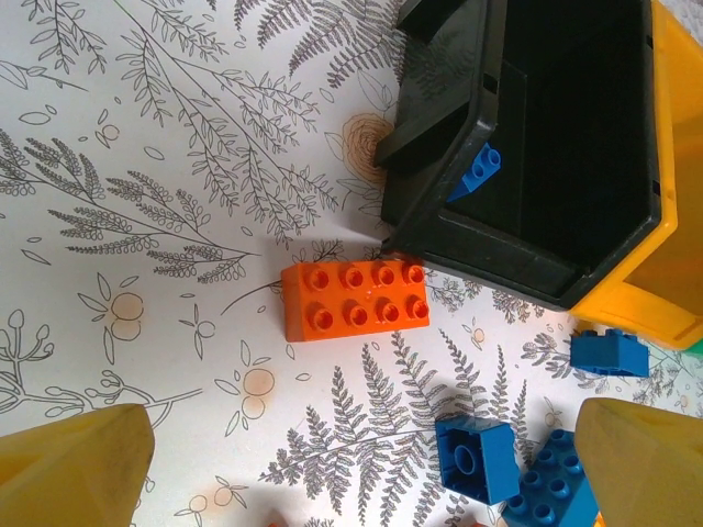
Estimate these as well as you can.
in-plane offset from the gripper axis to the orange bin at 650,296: Right by 170 millimetres; down by 53 millimetres
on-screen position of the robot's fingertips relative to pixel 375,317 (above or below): Below
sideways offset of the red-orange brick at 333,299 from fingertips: Left by 11 millimetres
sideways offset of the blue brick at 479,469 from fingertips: Right by 54 millimetres
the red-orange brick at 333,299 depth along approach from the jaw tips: 83 millimetres
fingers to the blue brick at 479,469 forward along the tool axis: 64 millimetres
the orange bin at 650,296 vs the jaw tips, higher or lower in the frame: Higher
